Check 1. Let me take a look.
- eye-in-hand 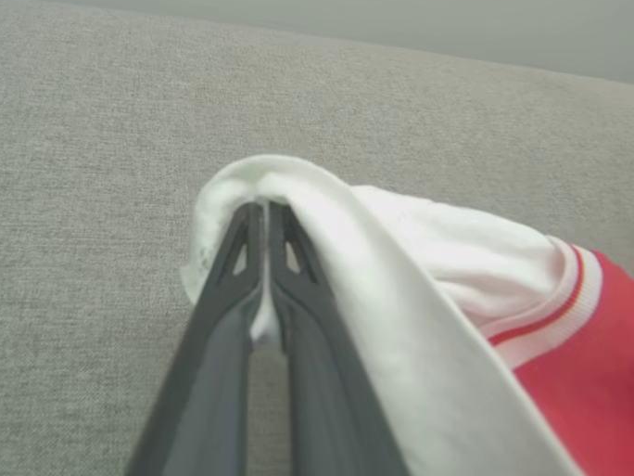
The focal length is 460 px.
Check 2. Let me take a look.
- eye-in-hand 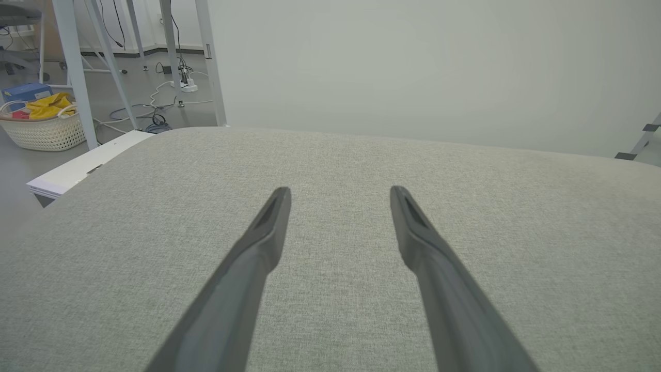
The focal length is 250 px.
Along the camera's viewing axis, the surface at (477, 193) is 316 millimeters out.
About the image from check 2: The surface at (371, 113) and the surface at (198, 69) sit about 1963 millimeters from each other.
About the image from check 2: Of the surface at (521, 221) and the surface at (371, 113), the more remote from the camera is the surface at (371, 113).
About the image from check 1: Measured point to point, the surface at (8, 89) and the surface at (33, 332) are 142 millimeters apart.
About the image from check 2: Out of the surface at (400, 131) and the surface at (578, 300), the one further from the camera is the surface at (400, 131).
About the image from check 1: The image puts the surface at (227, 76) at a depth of 271 millimeters.
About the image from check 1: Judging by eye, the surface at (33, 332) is 141 millimeters from the camera.
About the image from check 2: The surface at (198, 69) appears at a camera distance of 2061 millimeters.
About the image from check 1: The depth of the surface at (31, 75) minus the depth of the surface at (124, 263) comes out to 51 millimeters.
